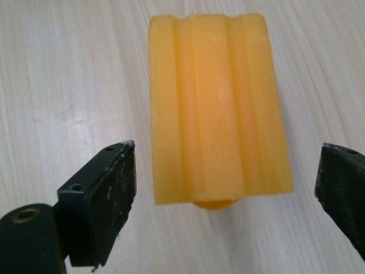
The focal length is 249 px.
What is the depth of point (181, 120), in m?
0.13
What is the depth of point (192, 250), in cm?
19.7
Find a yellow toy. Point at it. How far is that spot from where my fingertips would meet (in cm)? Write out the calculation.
Where the fingertips would meet: at (221, 151), depth ≈ 11.2 cm
Yellow toy: at (219, 108), depth ≈ 13.3 cm
Forward = object depth - fingertip depth = 13.3 - 11.2 = 2.1 cm
Right of the fingertips ≈ 0.1 cm
Down from the fingertips ≈ -2.2 cm
Distance = √(forward² + right² + down²) = √(2.1² + 0.1² + (-2.2)²) = 3.0 cm
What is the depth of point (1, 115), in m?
0.21
